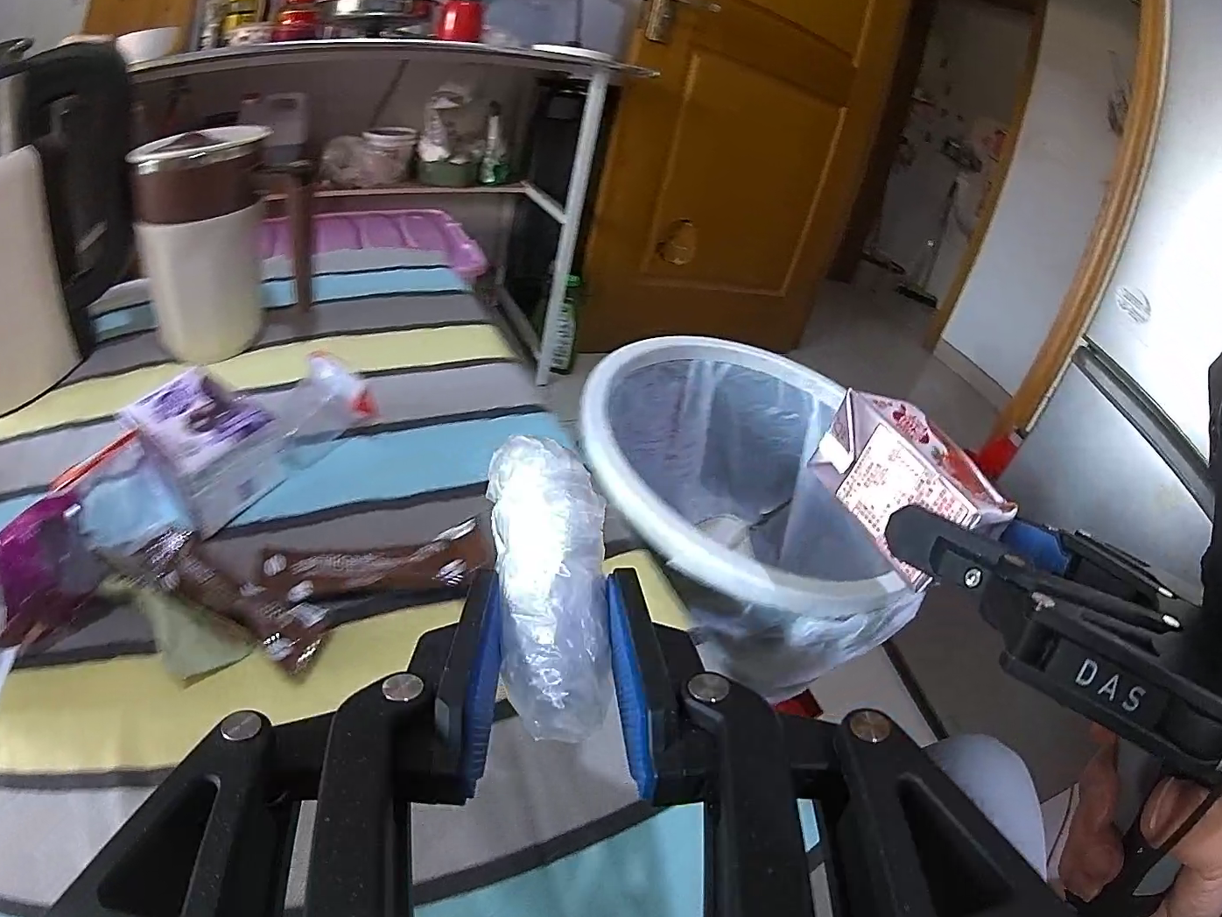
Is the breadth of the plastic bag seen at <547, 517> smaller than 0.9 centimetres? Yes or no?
no
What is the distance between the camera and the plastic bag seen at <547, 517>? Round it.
~12 centimetres
